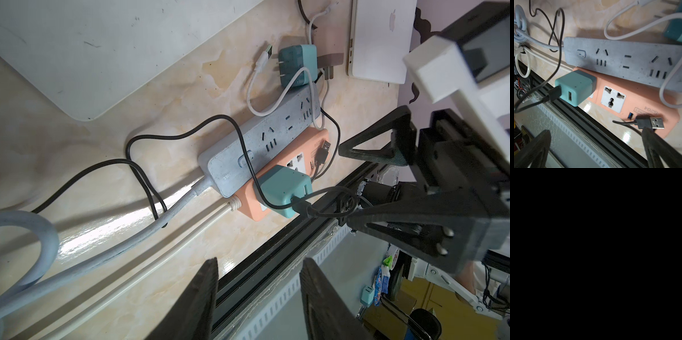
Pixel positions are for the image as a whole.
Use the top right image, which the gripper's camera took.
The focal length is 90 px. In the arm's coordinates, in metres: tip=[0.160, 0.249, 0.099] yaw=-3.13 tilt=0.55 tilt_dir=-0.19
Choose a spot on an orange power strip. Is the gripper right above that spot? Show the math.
Orange power strip: at (646, 104)
Spot straight below the gripper: (616, 104)
Offset right in the image ≈ 0.038 m
Offset up in the image ≈ 0.014 m
Image right, in the arm's axes = (cos(yaw), sin(yaw)) = (cos(-3.13), sin(-3.13)) = (-1.000, -0.012)
Image up, in the arm's axes = (-sin(yaw), cos(yaw)) = (0.012, -1.000)
Move = offset right · image right + offset up · image up = 0.038 · (-1.000, -0.012) + 0.014 · (0.012, -1.000) = (-0.038, -0.014) m
Goal = tip + move = (0.160, 0.249) + (-0.038, -0.014) = (0.122, 0.235) m
Length of the move = √((-0.038)² + (-0.014)²) = 0.040 m
Lined up (within 0.02 m)? 0.040 ≥ 0.02, so no
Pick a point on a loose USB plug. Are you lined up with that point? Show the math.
Loose USB plug: at (653, 122)
Spot straight below the gripper: (616, 104)
Offset right in the image ≈ 0.050 m
Offset up in the image ≈ -0.005 m
Image right, in the arm's axes = (cos(yaw), sin(yaw)) = (cos(-3.13), sin(-3.13)) = (-1.000, -0.012)
Image up, in the arm's axes = (-sin(yaw), cos(yaw)) = (0.012, -1.000)
Move = offset right · image right + offset up · image up = 0.050 · (-1.000, -0.012) + (-0.005) · (0.012, -1.000) = (-0.050, 0.004) m
Goal = tip + move = (0.160, 0.249) + (-0.050, 0.004) = (0.110, 0.253) m
Length of the move = √((-0.050)² + 0.004²) = 0.050 m
Lined up (within 0.02 m)? 0.050 ≥ 0.02, so no
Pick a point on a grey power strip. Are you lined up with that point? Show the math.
Grey power strip: at (631, 62)
Spot straight below the gripper: (616, 104)
Offset right in the image ≈ 0.013 m
Offset up in the image ≈ 0.061 m
Image right, in the arm's axes = (cos(yaw), sin(yaw)) = (cos(-3.13), sin(-3.13)) = (-1.000, -0.012)
Image up, in the arm's axes = (-sin(yaw), cos(yaw)) = (0.012, -1.000)
Move = offset right · image right + offset up · image up = 0.013 · (-1.000, -0.012) + 0.061 · (0.012, -1.000) = (-0.012, -0.061) m
Goal = tip + move = (0.160, 0.249) + (-0.012, -0.061) = (0.148, 0.188) m
Length of the move = √((-0.012)² + (-0.061)²) = 0.062 m
Lined up (within 0.02 m)? 0.062 ≥ 0.02, so no
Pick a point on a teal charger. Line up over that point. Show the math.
Teal charger: at (575, 88)
Spot straight below the gripper: (616, 104)
Offset right in the image ≈ -0.040 m
Offset up in the image ≈ 0.033 m
Image right, in the arm's axes = (cos(yaw), sin(yaw)) = (cos(-3.13), sin(-3.13)) = (-1.000, -0.012)
Image up, in the arm's axes = (-sin(yaw), cos(yaw)) = (0.012, -1.000)
Move = offset right · image right + offset up · image up = -0.040 · (-1.000, -0.012) + 0.033 · (0.012, -1.000) = (0.040, -0.033) m
Goal = tip + move = (0.160, 0.249) + (0.040, -0.033) = (0.200, 0.216) m
Length of the move = √(0.040² + (-0.033)²) = 0.052 m
Lined up already (within 0.02 m)? 0.052 ≥ 0.02, so no
